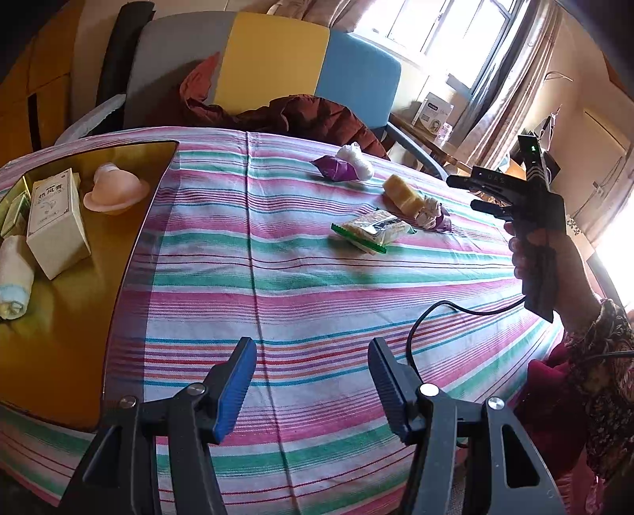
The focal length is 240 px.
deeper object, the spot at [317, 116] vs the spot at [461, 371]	the spot at [317, 116]
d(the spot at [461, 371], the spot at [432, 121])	1.347 m
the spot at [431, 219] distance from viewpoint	0.343 m
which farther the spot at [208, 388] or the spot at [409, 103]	the spot at [409, 103]
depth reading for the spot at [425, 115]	1.005 m
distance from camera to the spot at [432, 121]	1.015 m
